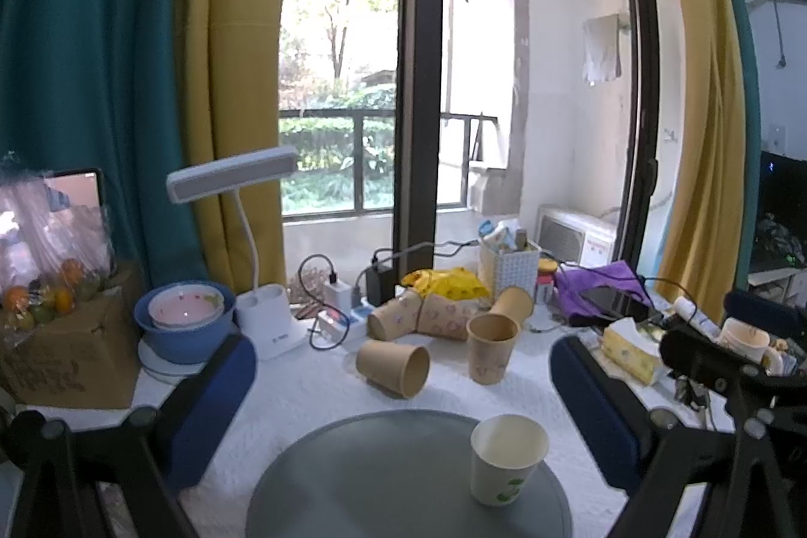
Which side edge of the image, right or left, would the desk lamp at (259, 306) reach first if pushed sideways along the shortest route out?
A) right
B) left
B
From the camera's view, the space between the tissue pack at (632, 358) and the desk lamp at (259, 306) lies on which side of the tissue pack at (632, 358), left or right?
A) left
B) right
A
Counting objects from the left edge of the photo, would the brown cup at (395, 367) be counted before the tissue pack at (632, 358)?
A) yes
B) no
A
